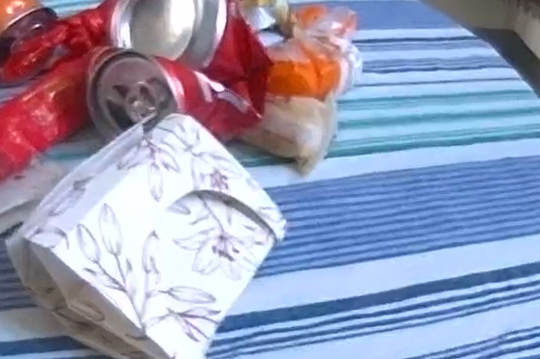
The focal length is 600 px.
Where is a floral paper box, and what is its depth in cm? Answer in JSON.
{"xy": [152, 238], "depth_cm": 18.2}
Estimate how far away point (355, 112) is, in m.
0.289
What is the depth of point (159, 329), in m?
0.169
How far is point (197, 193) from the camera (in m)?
0.199
